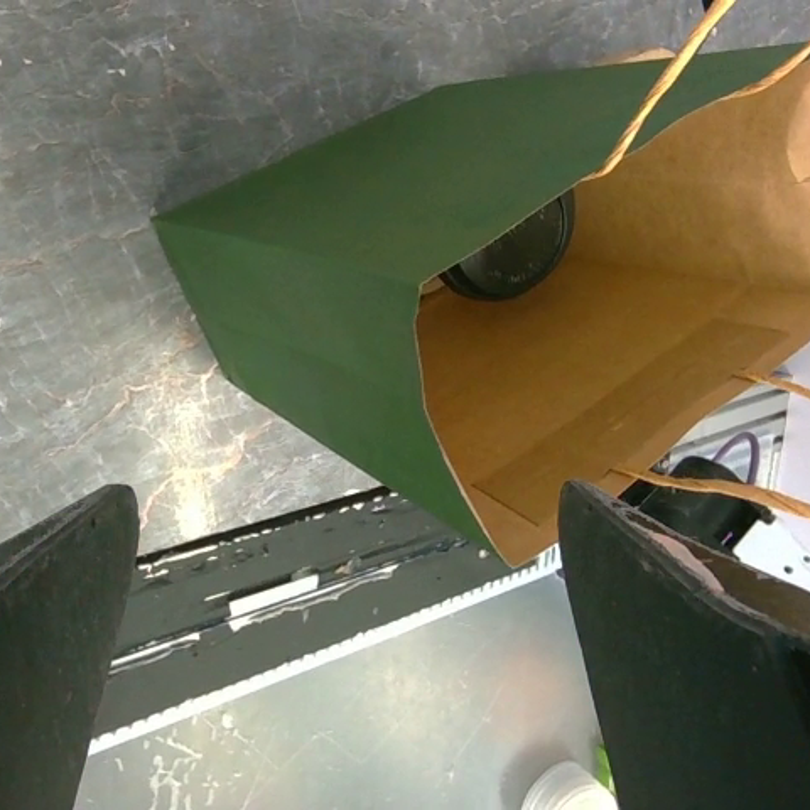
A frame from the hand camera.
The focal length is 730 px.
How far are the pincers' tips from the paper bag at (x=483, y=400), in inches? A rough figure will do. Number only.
8
